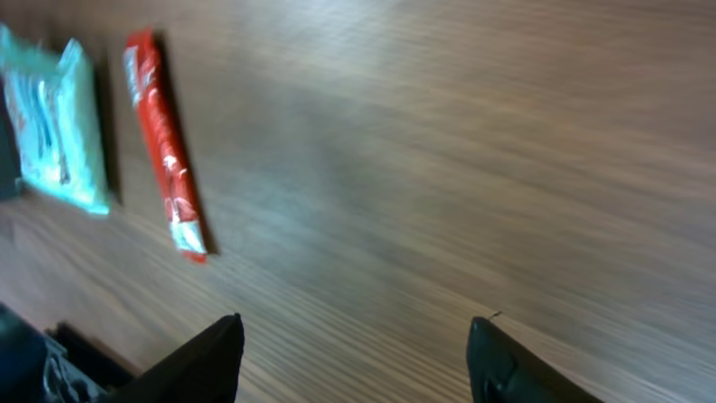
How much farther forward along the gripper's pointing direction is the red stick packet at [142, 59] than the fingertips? 6.4 in
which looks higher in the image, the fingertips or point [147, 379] the fingertips
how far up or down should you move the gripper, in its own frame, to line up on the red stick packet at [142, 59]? up by 2.3 in
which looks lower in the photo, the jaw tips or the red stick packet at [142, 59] the jaw tips
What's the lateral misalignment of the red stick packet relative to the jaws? left by 5.1 in
